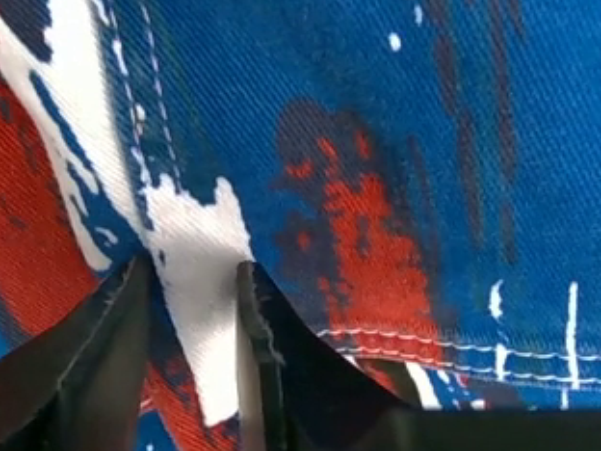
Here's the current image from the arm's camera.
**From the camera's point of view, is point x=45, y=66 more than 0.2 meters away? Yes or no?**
no

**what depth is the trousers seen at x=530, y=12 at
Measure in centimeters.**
The trousers seen at x=530, y=12 sits about 11.0 centimeters away.

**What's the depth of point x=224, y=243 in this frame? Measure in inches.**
It's 5.5 inches away.

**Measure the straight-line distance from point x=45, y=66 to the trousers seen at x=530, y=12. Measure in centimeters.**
Roughly 7.6 centimeters.

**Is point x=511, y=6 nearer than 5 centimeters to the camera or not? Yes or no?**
no

